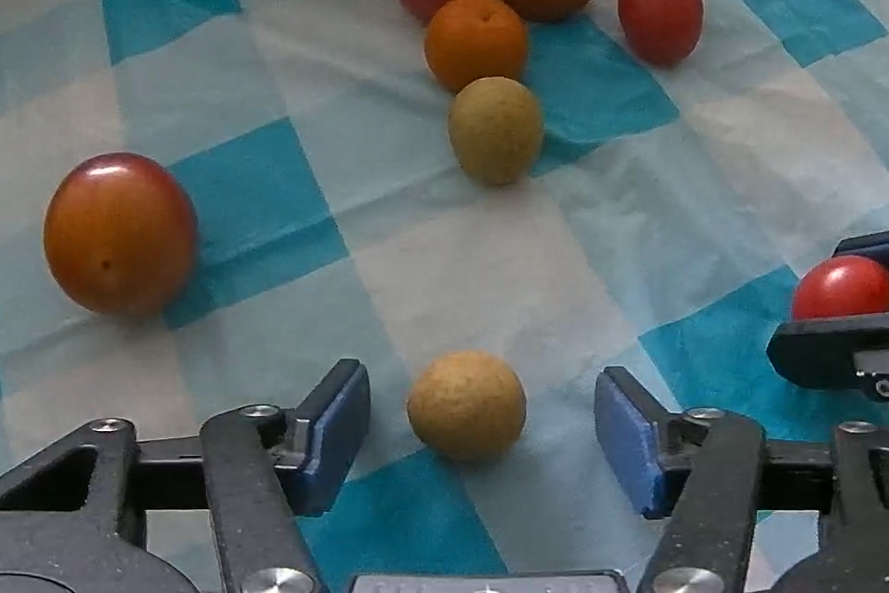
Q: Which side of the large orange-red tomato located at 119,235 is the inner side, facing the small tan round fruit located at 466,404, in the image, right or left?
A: Right
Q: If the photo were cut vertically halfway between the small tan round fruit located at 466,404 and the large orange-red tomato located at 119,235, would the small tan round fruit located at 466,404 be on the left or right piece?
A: Right
